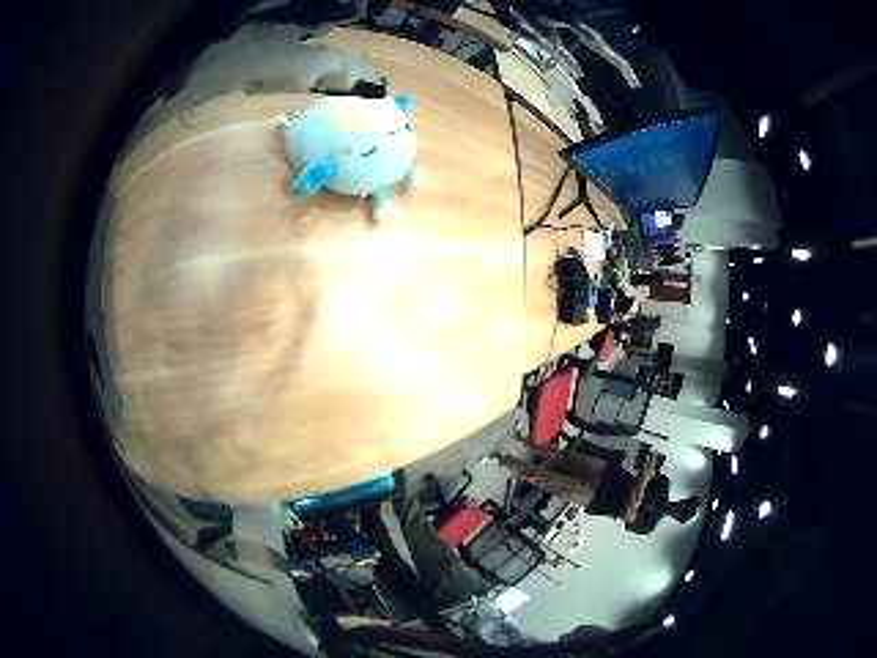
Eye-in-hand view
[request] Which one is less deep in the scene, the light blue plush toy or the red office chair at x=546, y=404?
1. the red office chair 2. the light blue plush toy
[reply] 2. the light blue plush toy
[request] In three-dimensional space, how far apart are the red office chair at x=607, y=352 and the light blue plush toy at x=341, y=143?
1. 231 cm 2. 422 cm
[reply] 1. 231 cm
